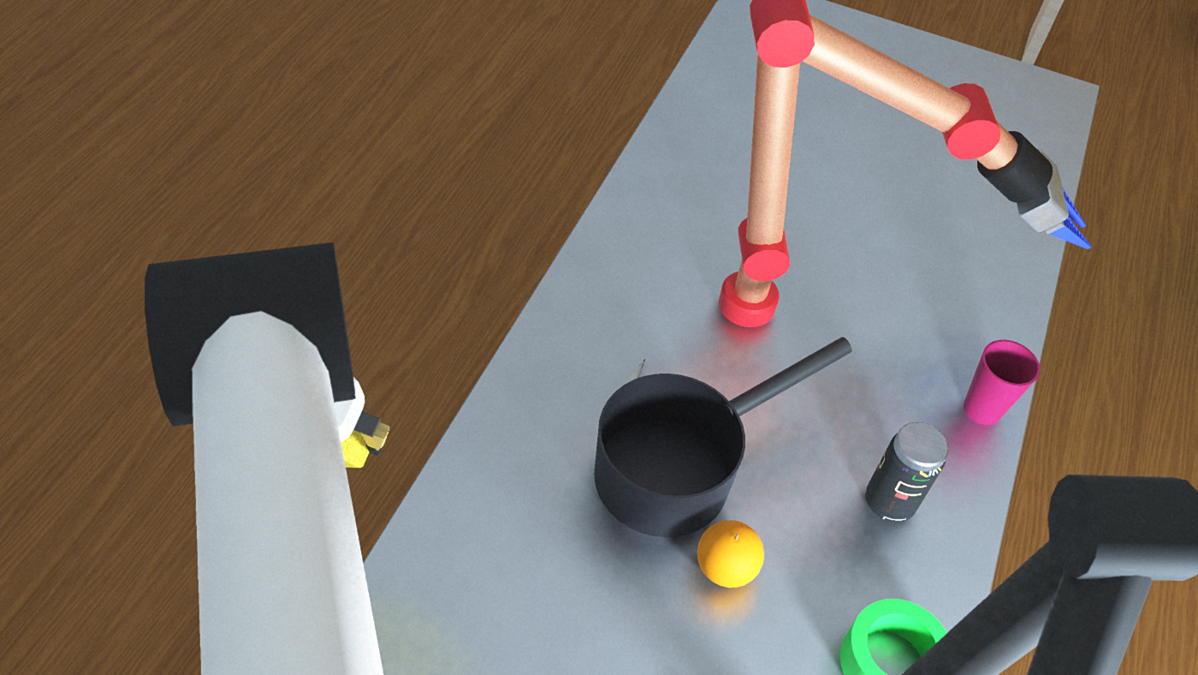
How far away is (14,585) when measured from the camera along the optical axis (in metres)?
2.088

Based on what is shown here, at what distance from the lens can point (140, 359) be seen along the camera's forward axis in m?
2.430

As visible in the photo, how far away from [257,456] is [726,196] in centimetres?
117.5

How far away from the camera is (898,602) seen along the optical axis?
1209 mm

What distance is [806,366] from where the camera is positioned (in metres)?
1.319

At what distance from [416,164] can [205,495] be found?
2.385 metres

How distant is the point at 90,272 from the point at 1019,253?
2.033 meters

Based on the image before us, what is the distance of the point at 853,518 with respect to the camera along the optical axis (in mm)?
1326

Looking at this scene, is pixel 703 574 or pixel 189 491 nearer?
pixel 703 574

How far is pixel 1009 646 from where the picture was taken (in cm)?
68.1

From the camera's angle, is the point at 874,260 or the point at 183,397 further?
the point at 874,260

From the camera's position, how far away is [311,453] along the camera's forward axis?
583mm

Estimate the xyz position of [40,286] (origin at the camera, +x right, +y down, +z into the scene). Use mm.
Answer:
(-1279, -117, 2532)

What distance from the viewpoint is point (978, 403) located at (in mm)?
1402

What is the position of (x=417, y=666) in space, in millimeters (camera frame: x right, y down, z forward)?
(-193, 348, 1170)

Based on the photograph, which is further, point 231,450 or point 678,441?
point 678,441

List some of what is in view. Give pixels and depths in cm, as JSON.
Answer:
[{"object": "pot", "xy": [680, 445], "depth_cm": 136.5}]

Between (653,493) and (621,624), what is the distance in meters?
0.149
